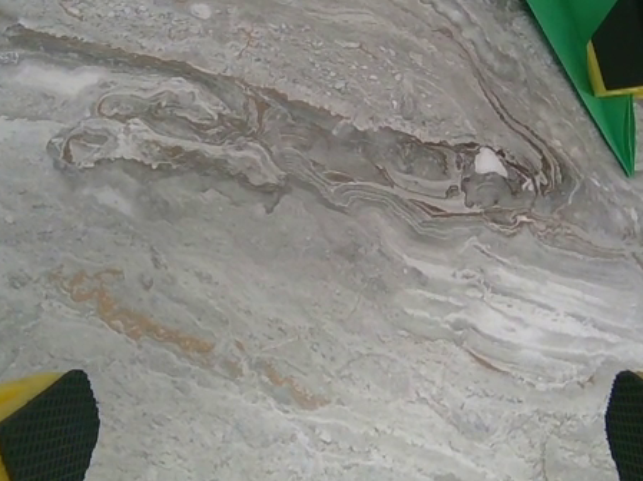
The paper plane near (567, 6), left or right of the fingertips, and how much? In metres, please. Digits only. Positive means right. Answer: +0.150
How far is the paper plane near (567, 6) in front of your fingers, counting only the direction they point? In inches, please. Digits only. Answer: 13.3
